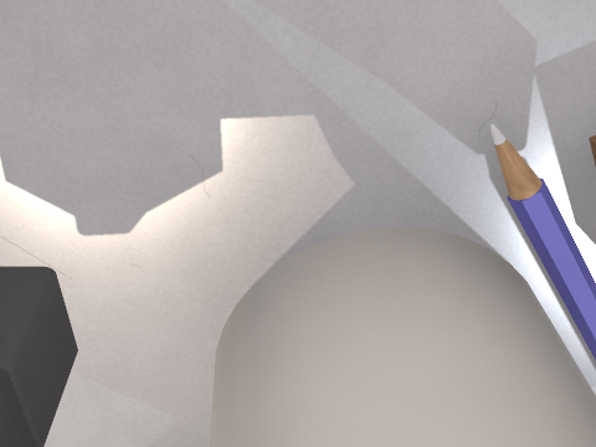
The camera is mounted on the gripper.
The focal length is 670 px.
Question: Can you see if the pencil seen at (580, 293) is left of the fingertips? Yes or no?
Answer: no

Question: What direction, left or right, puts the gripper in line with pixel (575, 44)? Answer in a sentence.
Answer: In this image, pixel (575, 44) sits on the gripper's right.

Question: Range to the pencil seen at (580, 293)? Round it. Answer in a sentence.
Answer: The pencil seen at (580, 293) appears at a camera distance of 6 inches.

